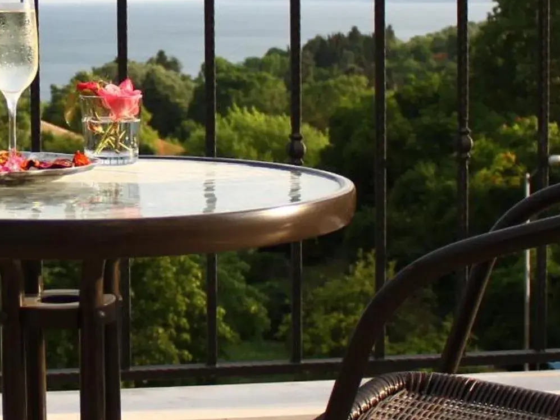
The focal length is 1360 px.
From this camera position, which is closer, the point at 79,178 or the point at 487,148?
the point at 79,178

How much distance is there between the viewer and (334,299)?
40.2 metres

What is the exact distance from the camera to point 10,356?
169cm

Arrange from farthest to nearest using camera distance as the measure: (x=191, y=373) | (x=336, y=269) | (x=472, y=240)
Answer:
1. (x=336, y=269)
2. (x=191, y=373)
3. (x=472, y=240)

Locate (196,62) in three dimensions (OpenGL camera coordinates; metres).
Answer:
(-2.62, 4.68, -42.87)

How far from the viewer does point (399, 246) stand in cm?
3495

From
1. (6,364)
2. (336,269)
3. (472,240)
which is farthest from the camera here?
(336,269)

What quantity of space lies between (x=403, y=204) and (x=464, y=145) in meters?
32.5

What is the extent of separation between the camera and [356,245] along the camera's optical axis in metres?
42.4

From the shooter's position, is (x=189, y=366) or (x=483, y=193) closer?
(x=189, y=366)

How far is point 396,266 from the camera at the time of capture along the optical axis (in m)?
37.1

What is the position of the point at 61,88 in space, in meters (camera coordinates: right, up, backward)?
(-5.86, 3.24, -36.14)

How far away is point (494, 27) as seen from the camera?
33.7 m

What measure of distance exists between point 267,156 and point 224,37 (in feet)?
18.0

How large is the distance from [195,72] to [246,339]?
876cm

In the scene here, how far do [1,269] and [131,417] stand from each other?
942 millimetres

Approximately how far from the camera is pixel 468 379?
1.78m

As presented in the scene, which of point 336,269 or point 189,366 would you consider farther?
point 336,269

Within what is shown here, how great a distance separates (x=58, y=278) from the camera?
127ft

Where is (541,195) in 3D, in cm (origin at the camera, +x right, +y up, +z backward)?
(34, 2, -181)

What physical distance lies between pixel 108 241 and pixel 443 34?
44.6 m

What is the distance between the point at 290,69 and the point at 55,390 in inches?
33.8

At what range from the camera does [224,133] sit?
146 feet
